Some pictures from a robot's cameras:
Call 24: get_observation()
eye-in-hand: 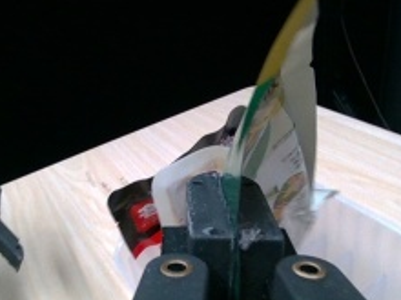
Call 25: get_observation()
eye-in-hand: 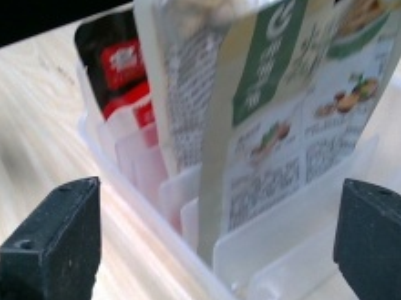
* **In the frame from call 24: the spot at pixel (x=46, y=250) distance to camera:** 41.5 cm
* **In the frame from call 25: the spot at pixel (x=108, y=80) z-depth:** 22.8 cm
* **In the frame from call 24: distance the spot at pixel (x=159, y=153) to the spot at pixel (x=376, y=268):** 35.1 cm
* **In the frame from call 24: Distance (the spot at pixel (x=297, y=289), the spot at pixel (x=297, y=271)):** 0.6 cm
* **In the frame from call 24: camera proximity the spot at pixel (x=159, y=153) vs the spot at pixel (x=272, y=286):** The spot at pixel (x=272, y=286)
